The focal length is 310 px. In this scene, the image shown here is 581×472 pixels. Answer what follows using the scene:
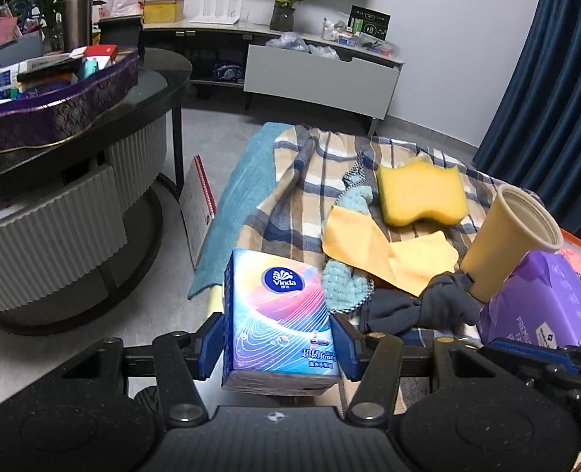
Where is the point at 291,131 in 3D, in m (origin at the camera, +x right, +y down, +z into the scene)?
(0.002, -0.149, 0.421)

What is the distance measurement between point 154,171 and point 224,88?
3.811 ft

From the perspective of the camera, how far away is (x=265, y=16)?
1.184 metres

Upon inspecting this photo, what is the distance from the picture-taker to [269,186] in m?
0.323

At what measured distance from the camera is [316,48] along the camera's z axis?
3.264 feet

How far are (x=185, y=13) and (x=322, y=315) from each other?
1607 mm

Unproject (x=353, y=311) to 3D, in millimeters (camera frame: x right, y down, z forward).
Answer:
(45, 53, 214)

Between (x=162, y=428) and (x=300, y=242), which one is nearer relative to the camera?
(x=162, y=428)

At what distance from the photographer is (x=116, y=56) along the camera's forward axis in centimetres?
33.7

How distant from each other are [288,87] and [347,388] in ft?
3.611

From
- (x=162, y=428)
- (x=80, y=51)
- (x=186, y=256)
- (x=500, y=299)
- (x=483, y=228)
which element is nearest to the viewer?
(x=162, y=428)

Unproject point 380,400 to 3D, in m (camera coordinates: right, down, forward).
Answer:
(0.022, 0.038, 0.063)

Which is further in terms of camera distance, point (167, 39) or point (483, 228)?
point (167, 39)

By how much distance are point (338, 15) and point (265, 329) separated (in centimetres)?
151.8

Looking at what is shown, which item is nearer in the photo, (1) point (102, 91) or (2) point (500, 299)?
(2) point (500, 299)

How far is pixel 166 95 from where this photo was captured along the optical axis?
0.366 metres

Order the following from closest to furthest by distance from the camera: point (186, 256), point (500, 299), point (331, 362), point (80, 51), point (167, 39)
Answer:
point (331, 362) < point (500, 299) < point (80, 51) < point (186, 256) < point (167, 39)

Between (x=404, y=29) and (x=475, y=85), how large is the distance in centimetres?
49.3

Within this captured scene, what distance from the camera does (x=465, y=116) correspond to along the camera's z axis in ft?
4.768

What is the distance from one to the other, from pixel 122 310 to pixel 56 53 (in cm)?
55.2

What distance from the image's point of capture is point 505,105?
1.193 m

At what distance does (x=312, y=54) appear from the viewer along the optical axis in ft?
3.265

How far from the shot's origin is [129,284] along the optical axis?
1.900 feet
